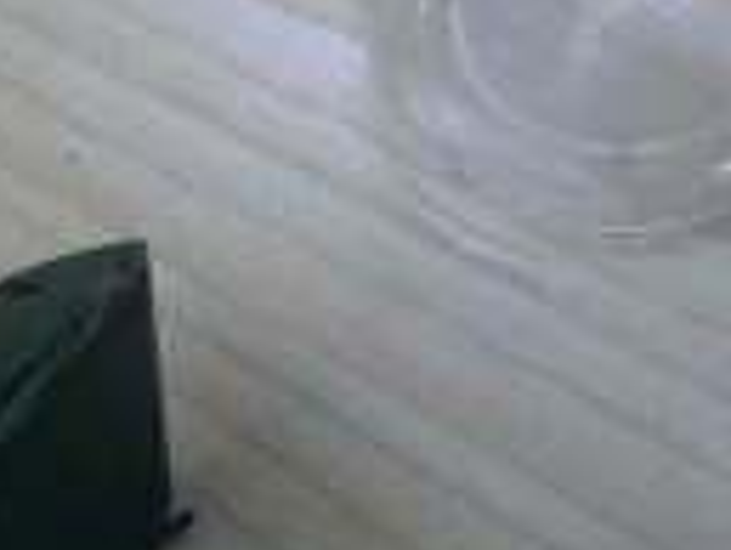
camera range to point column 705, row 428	10.2 cm.
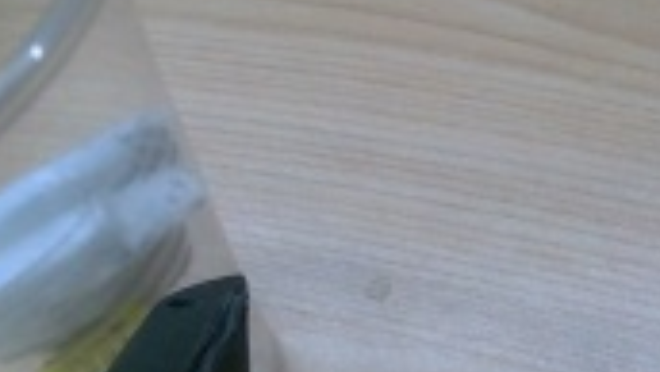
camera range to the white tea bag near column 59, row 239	11.8 cm.
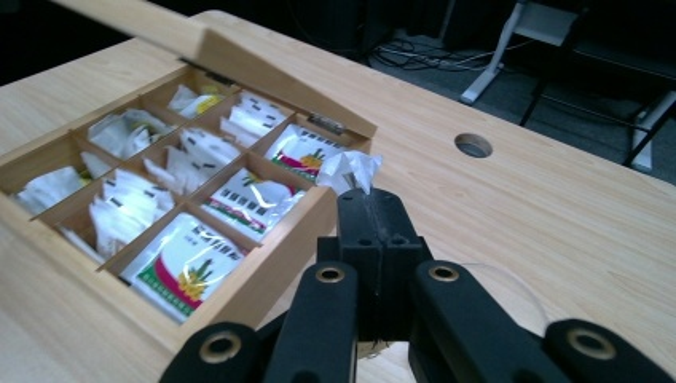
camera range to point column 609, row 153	152.9 cm.
